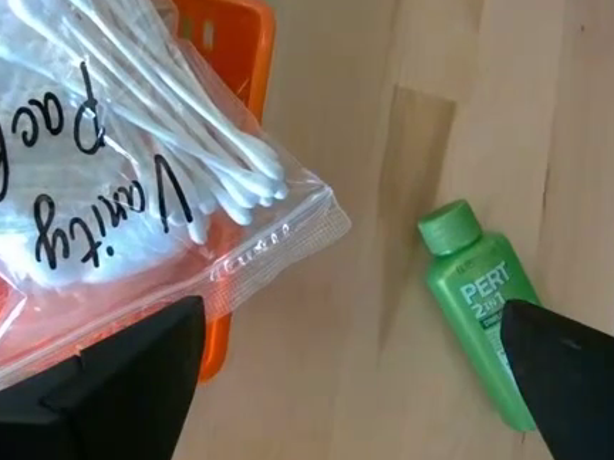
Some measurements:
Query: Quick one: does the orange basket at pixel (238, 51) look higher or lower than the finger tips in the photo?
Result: The orange basket at pixel (238, 51) is higher in the photo.
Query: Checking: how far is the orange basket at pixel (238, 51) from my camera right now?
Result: It's about 14 cm away.
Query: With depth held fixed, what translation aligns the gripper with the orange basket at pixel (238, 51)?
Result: I'd say 3 cm left and 6 cm up.
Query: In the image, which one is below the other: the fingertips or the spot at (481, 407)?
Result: The spot at (481, 407) appears below the fingertips in the image.
